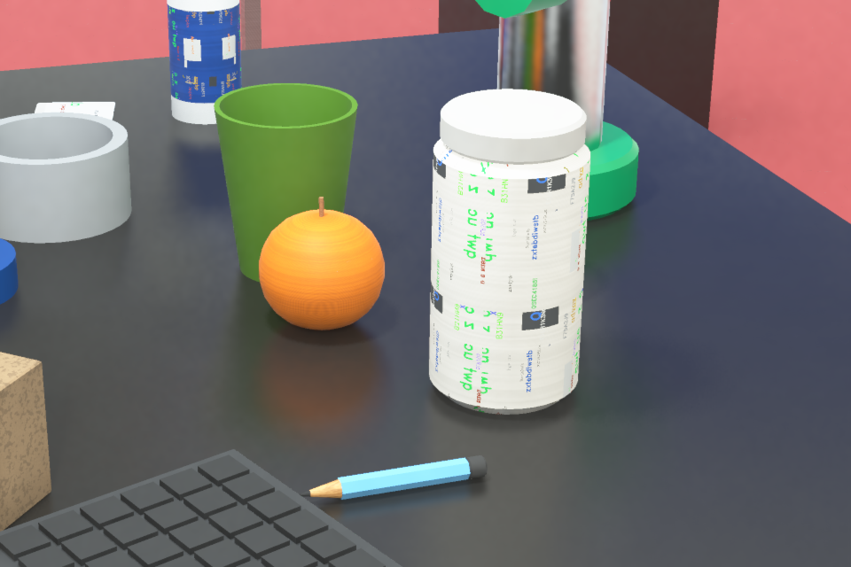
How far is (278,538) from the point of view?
728 millimetres

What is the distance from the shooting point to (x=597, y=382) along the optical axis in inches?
35.27

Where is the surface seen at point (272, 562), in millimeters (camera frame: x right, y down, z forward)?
(-60, 109, 712)

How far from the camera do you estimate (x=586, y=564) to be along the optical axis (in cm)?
74.5

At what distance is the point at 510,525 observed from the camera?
77.2cm

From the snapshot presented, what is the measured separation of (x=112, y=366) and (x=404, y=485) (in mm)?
189

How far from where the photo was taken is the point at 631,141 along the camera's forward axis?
111.9cm

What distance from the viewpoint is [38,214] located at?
1038 millimetres

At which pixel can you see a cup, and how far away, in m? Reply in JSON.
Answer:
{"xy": [282, 157], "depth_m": 0.956}

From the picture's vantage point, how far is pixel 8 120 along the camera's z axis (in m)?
1.09

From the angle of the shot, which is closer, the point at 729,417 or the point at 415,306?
the point at 729,417

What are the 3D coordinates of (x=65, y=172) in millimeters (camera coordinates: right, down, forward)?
(-205, -63, 1032)

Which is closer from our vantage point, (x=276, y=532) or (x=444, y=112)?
(x=276, y=532)

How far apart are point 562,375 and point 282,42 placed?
3.14m

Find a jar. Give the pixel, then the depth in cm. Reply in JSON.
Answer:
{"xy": [508, 250], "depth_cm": 82.3}

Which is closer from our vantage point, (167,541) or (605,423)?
(167,541)

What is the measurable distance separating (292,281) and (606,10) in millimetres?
286

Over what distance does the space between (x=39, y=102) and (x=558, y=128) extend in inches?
22.65

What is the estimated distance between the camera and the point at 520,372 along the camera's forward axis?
848mm
